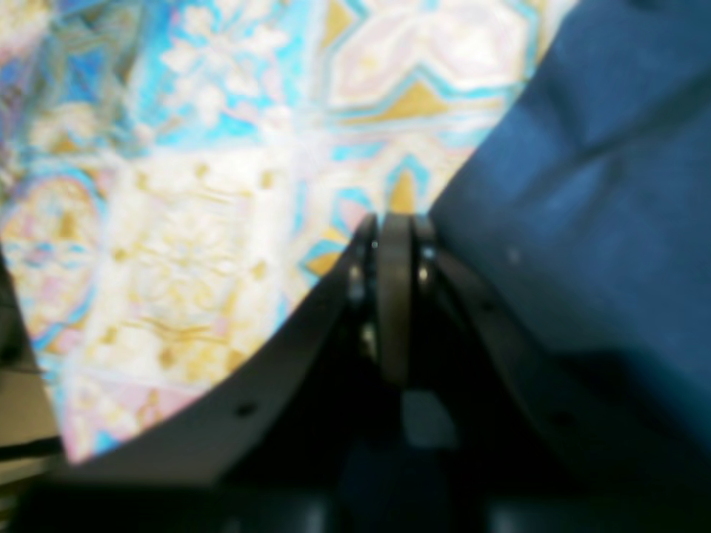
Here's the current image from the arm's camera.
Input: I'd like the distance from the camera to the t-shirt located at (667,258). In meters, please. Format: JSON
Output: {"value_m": 0.090}
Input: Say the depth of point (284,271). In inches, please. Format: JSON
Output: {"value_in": 5.4}
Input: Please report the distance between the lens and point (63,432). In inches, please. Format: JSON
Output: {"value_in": 6.8}
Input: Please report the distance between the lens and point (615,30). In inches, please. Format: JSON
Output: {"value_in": 4.0}
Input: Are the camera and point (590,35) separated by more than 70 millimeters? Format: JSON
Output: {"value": true}
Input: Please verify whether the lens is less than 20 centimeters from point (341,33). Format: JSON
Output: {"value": true}
